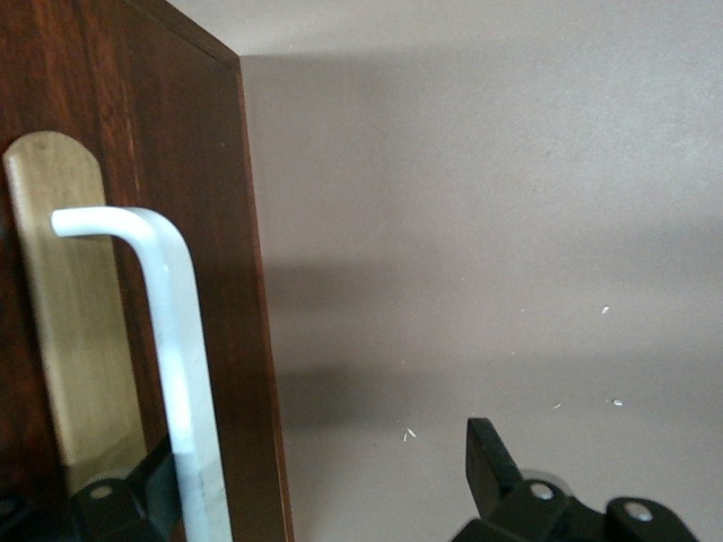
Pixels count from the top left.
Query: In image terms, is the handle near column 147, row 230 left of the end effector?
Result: Yep
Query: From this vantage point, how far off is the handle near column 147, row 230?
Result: 0.115 m
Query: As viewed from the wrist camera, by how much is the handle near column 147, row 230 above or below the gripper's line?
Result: 0.078 m up
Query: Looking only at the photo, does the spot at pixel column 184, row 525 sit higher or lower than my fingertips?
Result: Lower
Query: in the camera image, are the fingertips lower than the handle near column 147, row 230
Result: Yep
